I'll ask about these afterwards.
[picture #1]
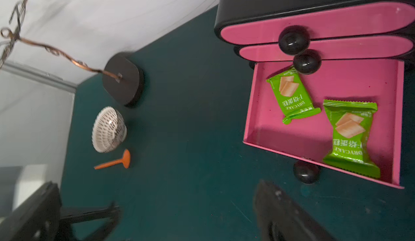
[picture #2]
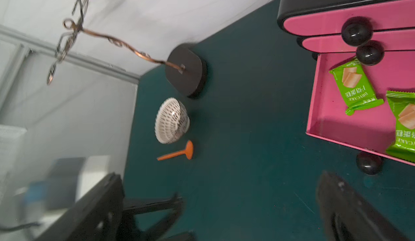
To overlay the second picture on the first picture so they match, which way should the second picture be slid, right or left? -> Left.
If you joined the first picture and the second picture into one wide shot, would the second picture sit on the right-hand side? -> No.
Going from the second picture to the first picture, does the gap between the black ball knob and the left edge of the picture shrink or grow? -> Shrink.
